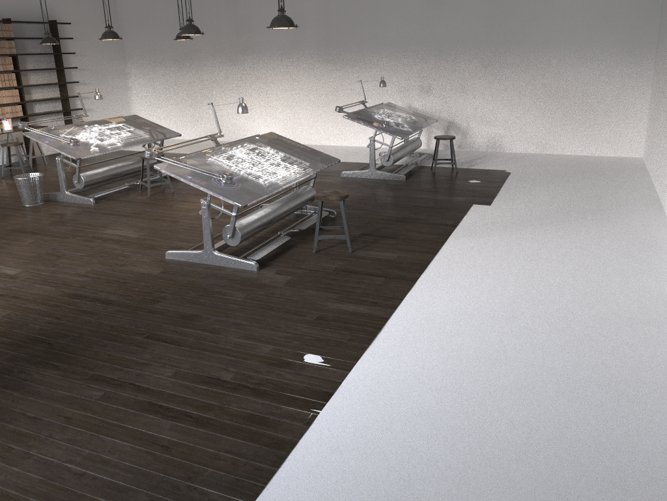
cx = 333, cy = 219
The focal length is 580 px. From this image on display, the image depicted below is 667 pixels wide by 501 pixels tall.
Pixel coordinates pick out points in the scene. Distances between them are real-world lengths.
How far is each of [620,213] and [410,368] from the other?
406 cm

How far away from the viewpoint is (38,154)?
11.0 metres

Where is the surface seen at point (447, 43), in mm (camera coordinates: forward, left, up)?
(9952, -1972, 3048)

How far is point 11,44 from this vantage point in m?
10.0

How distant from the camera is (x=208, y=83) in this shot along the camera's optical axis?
1208 cm

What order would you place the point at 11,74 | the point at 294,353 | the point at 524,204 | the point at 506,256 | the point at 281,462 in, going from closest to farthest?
the point at 281,462 → the point at 294,353 → the point at 506,256 → the point at 524,204 → the point at 11,74

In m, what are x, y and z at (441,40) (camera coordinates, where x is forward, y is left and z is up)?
(9.98, -1.88, 3.11)

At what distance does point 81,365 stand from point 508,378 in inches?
100

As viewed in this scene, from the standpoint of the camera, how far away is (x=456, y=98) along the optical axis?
10147 mm

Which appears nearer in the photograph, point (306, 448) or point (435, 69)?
point (306, 448)

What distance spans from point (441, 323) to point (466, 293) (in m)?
0.57

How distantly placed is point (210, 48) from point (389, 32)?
12.6 ft

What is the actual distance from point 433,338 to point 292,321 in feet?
3.23

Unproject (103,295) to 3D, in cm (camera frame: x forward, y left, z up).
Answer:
(457, 182, -59)

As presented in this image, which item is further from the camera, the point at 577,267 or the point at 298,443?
the point at 577,267

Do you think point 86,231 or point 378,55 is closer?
point 86,231

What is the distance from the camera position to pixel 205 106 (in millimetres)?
12269

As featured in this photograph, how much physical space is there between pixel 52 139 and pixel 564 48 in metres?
7.73

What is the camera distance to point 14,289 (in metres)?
4.74

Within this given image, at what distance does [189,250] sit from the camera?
523cm

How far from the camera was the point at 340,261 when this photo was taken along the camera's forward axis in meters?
5.13

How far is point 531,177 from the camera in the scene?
814 cm

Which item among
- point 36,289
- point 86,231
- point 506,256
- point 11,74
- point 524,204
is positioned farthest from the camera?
point 11,74
